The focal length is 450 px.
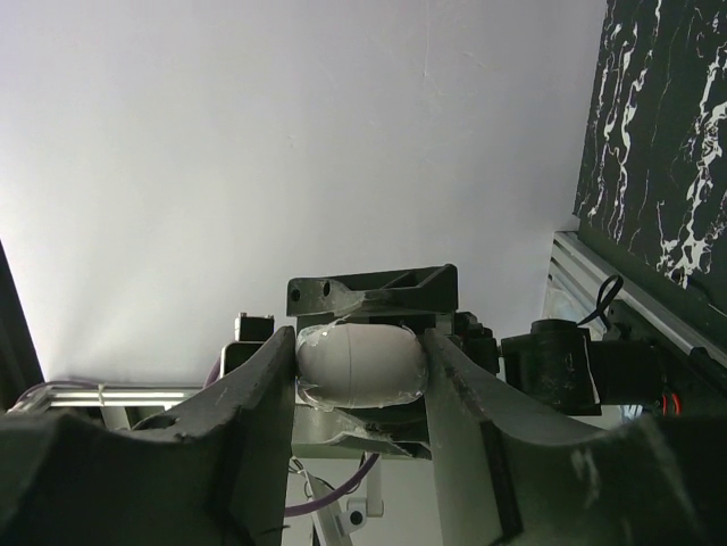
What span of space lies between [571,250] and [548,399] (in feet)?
1.048

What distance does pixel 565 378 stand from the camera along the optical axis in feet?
1.268

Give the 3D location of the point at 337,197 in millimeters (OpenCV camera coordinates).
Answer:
(-46, -124, 686)

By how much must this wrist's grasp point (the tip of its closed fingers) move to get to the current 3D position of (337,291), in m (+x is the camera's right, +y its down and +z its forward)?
(-0.013, -0.013, 0.067)

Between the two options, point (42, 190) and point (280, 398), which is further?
point (42, 190)

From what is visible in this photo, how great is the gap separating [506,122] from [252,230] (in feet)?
1.365

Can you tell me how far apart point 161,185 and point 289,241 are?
0.213 metres

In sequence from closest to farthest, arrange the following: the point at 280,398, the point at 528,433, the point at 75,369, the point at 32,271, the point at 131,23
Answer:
1. the point at 528,433
2. the point at 280,398
3. the point at 131,23
4. the point at 32,271
5. the point at 75,369

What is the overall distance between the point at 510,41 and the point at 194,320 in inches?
26.02

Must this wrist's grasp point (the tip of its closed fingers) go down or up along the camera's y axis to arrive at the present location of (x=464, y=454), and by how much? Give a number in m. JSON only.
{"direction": "down", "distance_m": 0.017}

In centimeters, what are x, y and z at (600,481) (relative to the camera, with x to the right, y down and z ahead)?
(2.3, 2.0, 4.4)

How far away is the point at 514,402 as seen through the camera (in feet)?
0.276

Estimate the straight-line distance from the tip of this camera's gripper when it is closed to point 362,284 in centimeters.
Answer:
9.0

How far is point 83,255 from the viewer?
0.740m

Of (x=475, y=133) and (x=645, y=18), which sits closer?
(x=645, y=18)

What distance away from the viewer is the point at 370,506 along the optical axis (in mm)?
770

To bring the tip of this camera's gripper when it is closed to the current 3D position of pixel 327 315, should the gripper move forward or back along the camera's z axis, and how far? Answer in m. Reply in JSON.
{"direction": "forward", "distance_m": 0.080}

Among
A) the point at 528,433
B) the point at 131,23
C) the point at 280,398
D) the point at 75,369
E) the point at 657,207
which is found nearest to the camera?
the point at 528,433

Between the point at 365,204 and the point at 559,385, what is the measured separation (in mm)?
405

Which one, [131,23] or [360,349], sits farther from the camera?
[131,23]

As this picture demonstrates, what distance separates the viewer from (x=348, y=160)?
66.3 cm

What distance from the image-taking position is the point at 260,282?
75.1 cm

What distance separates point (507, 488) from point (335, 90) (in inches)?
25.00

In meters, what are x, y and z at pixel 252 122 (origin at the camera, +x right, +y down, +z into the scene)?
(-0.167, -0.226, 0.644)

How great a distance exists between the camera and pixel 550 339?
0.399m

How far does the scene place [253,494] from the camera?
0.285 ft

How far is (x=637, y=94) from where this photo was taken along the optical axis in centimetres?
46.9
